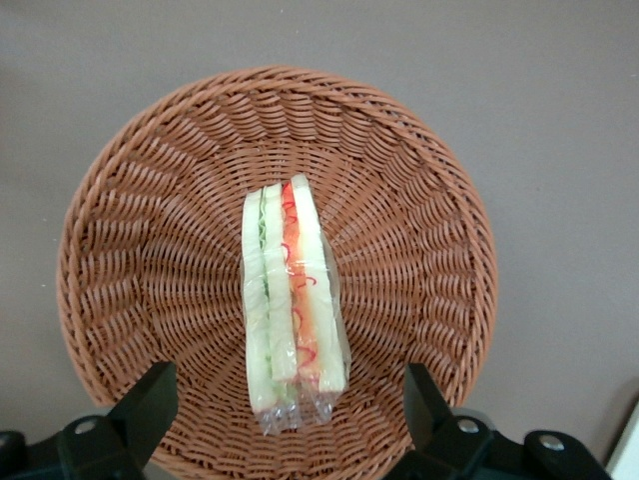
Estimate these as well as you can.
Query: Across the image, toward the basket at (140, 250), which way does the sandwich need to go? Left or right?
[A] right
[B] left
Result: B
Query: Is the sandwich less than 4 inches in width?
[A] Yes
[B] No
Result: A
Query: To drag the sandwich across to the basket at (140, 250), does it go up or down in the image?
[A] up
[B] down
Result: A
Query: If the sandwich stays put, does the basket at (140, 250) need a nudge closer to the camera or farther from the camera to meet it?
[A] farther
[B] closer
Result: B
